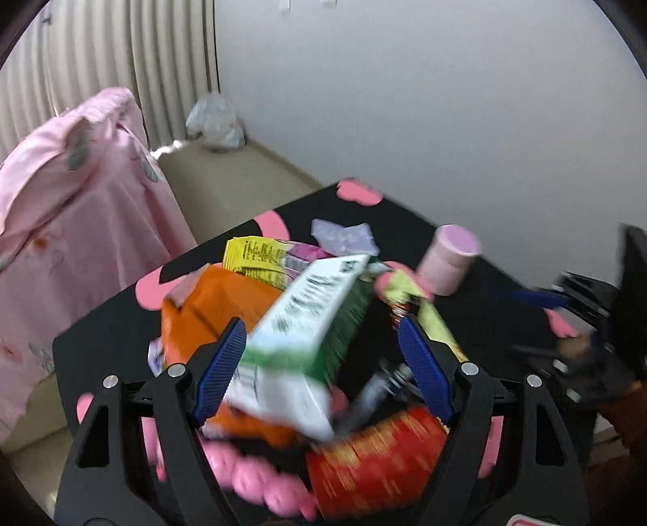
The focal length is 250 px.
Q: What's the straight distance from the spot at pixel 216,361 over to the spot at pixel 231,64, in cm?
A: about 189.8 centimeters
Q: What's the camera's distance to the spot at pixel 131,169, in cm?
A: about 31.1 centimeters
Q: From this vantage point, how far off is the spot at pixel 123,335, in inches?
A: about 7.2 inches
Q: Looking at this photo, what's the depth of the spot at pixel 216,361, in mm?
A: about 79 millimeters
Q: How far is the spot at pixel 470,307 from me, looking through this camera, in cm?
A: about 25.0 centimeters
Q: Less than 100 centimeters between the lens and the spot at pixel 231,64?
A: no
